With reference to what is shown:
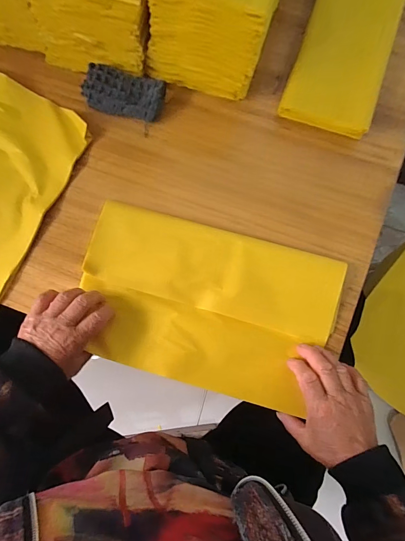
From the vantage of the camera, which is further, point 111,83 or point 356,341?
point 356,341

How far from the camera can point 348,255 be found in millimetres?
454

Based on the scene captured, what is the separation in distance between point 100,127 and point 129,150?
1.98 inches

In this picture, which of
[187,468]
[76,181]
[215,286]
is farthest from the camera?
[76,181]

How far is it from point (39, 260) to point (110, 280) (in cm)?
10.3

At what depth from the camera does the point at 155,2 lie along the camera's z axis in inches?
17.36

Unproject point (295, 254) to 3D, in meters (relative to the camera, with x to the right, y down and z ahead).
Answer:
(0.116, -0.011, 0.436)

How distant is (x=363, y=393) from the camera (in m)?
0.36

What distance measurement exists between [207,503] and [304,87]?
517 mm

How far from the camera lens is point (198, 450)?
36.1cm

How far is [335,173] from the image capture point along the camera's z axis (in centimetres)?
49.2

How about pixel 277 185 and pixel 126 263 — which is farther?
pixel 277 185

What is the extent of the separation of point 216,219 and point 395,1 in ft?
1.22

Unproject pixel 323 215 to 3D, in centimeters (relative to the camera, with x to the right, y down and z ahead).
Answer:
(16.1, -6.3, 47.7)

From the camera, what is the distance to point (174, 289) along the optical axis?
0.42 metres

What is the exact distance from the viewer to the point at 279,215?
1.570 feet

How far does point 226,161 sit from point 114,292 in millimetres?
235

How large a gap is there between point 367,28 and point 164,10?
271 mm

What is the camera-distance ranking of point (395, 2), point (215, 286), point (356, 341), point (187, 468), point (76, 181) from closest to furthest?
point (187, 468) → point (215, 286) → point (76, 181) → point (395, 2) → point (356, 341)

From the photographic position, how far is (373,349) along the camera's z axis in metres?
0.74

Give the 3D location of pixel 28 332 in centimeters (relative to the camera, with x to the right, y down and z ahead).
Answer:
(-19.5, 7.3, 35.1)

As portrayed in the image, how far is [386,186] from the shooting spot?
487 mm

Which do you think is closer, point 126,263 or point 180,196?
point 126,263
